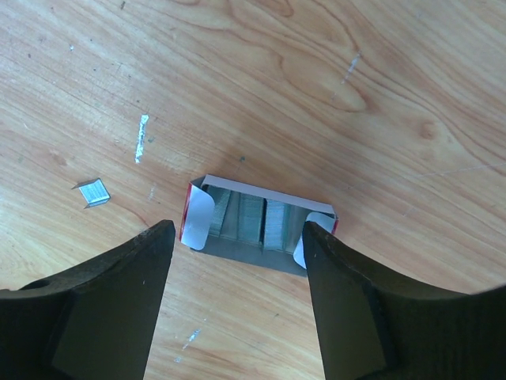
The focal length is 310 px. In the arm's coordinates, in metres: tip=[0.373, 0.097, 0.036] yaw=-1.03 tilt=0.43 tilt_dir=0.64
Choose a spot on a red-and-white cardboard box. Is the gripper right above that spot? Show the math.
Red-and-white cardboard box: at (199, 206)
Where the gripper would land: (239, 213)
Offset right in the image ≈ -0.018 m
Offset up in the image ≈ 0.011 m
Image right, in the arm's axes = (cos(yaw), sin(yaw)) = (cos(-1.03), sin(-1.03)) = (0.515, -0.857)
Image up, in the arm's axes = (-sin(yaw), cos(yaw)) = (0.857, 0.515)
Move = offset right · image right + offset up · image up = -0.018 · (0.515, -0.857) + 0.011 · (0.857, 0.515) = (0.000, 0.021) m
New position = tip + move = (0.373, 0.097) + (0.000, 0.021) = (0.373, 0.118) m
Length of the move = √(0.000² + 0.021²) = 0.021 m
Lined up (within 0.02 m)? 0.021 ≥ 0.02, so no
